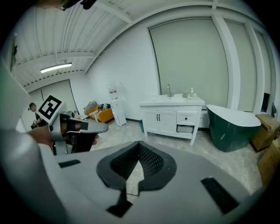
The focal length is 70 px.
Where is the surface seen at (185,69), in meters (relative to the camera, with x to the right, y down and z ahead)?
(0.926, -0.826, 1.070)

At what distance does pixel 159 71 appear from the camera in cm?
136.6

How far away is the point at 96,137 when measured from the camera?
176 millimetres

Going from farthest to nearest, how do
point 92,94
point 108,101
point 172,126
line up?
point 92,94 > point 108,101 > point 172,126

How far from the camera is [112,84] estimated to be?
1.818 m

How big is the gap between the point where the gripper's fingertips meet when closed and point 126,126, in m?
2.034

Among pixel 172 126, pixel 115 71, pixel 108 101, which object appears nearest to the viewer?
pixel 172 126

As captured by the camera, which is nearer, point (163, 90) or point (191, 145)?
point (191, 145)

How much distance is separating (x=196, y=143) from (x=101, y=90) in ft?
11.874

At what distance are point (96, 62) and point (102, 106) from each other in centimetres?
197.8

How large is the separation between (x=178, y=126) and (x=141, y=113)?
70.9cm

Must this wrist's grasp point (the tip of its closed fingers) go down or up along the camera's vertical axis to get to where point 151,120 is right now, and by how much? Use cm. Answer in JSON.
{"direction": "down", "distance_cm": 13.3}

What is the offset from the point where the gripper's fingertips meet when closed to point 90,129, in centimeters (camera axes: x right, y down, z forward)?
(-12.1, -0.4, 3.7)

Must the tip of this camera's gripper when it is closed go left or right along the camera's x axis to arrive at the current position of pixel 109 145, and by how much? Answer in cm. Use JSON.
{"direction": "left", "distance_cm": 69.1}

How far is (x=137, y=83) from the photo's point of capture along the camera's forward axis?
162.4 centimetres

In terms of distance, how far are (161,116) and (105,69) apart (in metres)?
2.522

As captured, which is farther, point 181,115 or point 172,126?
point 172,126

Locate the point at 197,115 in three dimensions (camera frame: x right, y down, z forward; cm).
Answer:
(80.4, 7.1, 75.1)

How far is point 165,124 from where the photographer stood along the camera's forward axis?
3.569 feet

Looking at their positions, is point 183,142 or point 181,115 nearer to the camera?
point 181,115

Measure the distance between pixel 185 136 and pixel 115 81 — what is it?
2242 millimetres

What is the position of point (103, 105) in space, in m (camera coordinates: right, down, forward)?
(-1.525, -0.189, 2.557)

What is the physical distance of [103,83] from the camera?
240.1 centimetres

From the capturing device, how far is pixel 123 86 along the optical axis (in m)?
1.911

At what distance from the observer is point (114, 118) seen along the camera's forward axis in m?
2.672

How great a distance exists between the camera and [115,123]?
2.341m

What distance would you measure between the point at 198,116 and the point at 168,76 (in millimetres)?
1017
